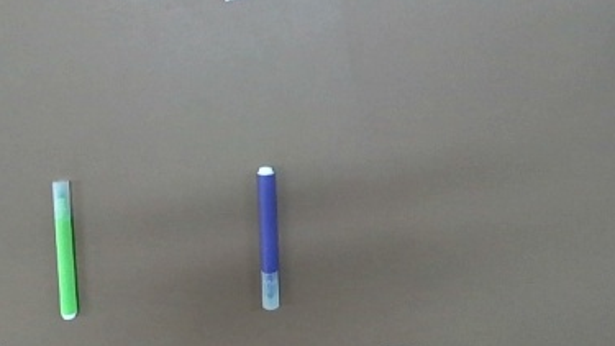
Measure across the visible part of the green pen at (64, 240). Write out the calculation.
Physical size ≈ 13.4 cm
Edge pixels: (61, 180), (70, 319)
Size in the image = √((70 − 61)² + (319 − 180)²) = 139 px
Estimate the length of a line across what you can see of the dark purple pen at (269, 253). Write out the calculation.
Physical size ≈ 13.4 cm
Edge pixels: (266, 167), (271, 310)
Size in the image = √((271 − 266)² + (310 − 167)²) = 143 px
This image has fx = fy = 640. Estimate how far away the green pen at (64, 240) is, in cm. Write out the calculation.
Distance from the camera = focal length × physical size ÷ size in the image = 640 × 13.4 ÷ 139 = 61.7 cm
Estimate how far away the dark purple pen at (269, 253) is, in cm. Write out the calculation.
Distance from the camera = focal length × physical size ÷ size in the image = 640 × 13.4 ÷ 143 = 60.0 cm
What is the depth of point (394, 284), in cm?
58.2
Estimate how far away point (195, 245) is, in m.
0.591
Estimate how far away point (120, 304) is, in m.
0.602
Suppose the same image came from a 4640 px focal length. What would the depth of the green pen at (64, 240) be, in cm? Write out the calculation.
Distance from the camera = focal length × physical size ÷ size in the image = 4640 × 13.4 ÷ 139 = 447.3 cm
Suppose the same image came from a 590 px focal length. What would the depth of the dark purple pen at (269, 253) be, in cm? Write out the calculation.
Distance from the camera = focal length × physical size ÷ size in the image = 590 × 13.4 ÷ 143 = 55.3 cm
